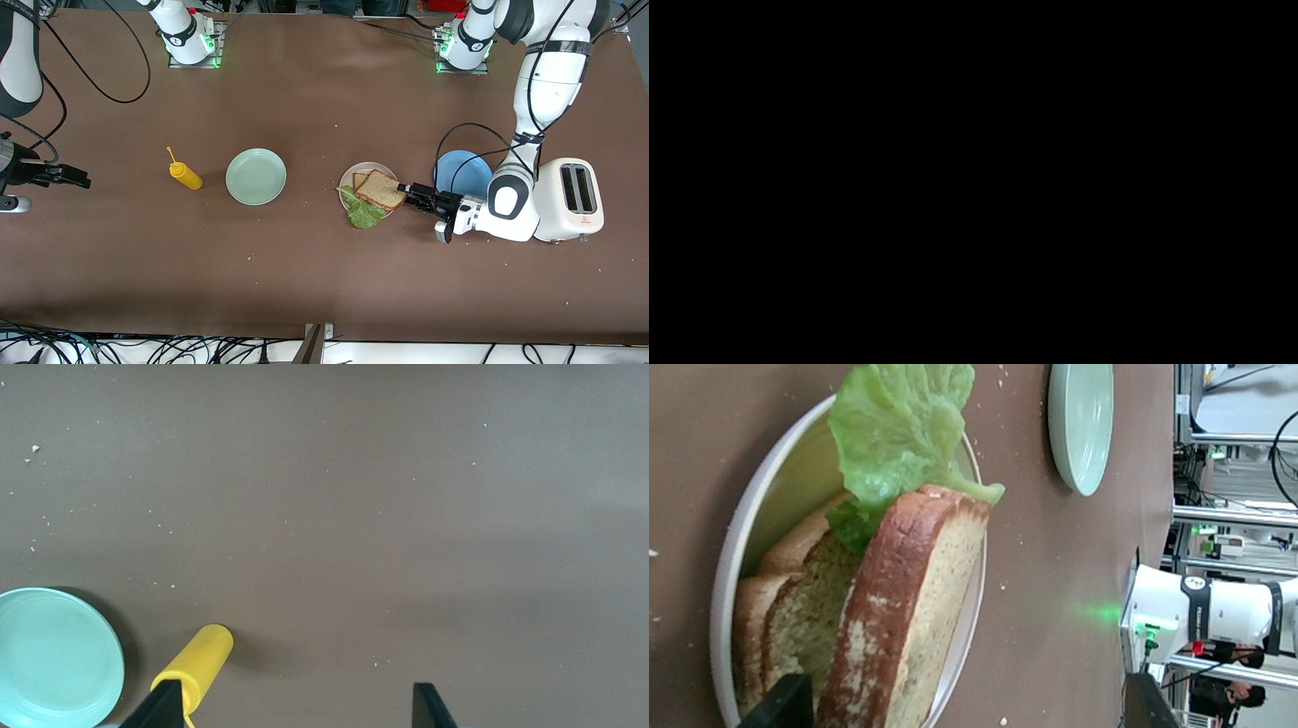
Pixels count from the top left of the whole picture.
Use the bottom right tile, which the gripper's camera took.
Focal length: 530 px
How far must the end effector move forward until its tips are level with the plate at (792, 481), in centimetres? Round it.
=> 6 centimetres
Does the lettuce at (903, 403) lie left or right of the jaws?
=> left
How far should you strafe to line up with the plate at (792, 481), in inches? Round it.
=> 3 inches to the left
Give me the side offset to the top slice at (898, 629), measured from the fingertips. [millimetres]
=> 21 millimetres to the left
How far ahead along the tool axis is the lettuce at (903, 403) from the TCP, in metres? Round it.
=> 0.05 metres
